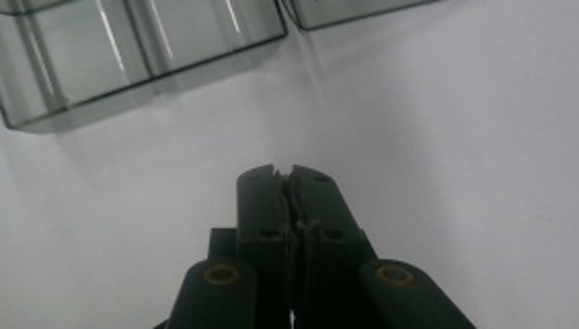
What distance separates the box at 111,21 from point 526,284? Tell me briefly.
Looks like 26.4 centimeters.
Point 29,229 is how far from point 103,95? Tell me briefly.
8.7 centimeters
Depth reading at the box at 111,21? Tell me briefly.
Close to 21.6 centimeters.
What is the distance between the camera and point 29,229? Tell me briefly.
Approximately 20.8 centimeters.
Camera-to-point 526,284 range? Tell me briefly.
About 26.3 centimeters.
